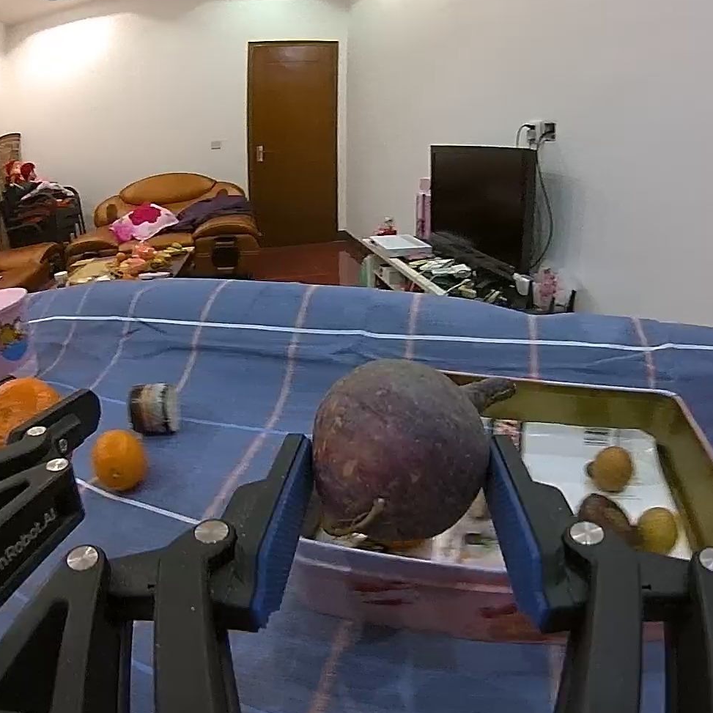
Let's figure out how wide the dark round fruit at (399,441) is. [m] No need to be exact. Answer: Looks like 0.04 m.
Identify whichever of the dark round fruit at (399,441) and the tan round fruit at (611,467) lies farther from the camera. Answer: The tan round fruit, by depth.
